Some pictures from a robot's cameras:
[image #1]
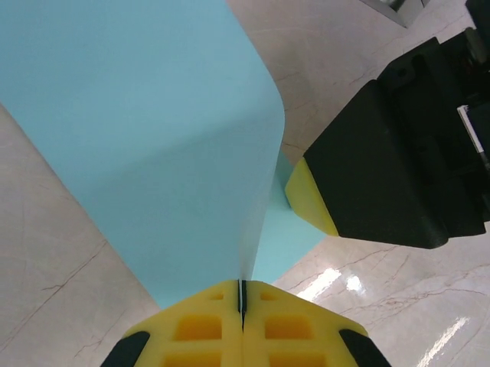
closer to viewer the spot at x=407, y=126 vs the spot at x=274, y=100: spot at x=407, y=126
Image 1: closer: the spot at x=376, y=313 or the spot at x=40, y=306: spot at x=40, y=306
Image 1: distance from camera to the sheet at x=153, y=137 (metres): 0.14
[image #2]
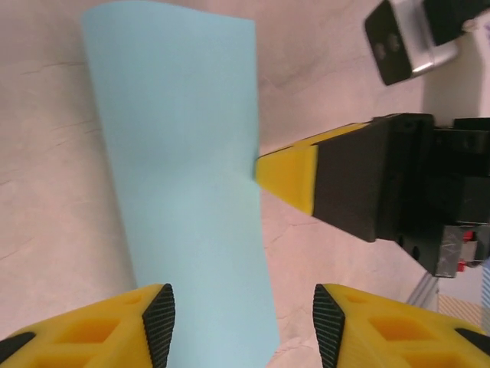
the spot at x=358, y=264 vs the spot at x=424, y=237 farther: spot at x=358, y=264
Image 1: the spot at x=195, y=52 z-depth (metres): 0.15
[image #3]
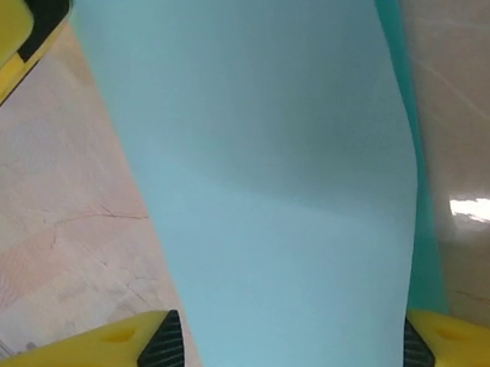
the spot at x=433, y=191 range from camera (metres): 0.08
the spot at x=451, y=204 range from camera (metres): 0.08
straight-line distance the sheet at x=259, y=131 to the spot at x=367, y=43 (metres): 0.03
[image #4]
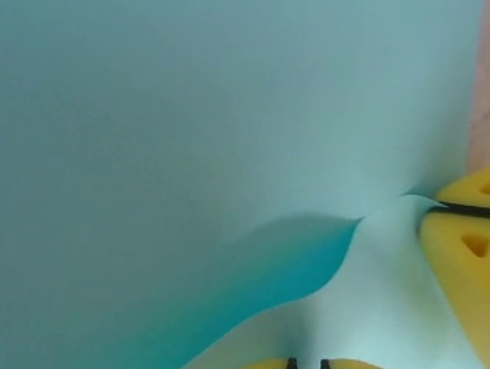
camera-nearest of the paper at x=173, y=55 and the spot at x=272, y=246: paper at x=173, y=55
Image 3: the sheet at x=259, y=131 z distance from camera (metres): 0.10
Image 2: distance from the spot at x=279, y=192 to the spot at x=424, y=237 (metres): 0.07
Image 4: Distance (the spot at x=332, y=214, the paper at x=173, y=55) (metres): 0.05
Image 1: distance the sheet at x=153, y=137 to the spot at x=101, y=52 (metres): 0.05
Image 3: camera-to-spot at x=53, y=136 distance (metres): 0.18
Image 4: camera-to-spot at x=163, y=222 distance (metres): 0.08
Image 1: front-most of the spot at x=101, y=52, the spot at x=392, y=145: spot at x=392, y=145
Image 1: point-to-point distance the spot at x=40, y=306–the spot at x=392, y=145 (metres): 0.15
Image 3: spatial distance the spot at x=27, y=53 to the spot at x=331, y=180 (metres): 0.09
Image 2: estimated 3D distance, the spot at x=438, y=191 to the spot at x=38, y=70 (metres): 0.18
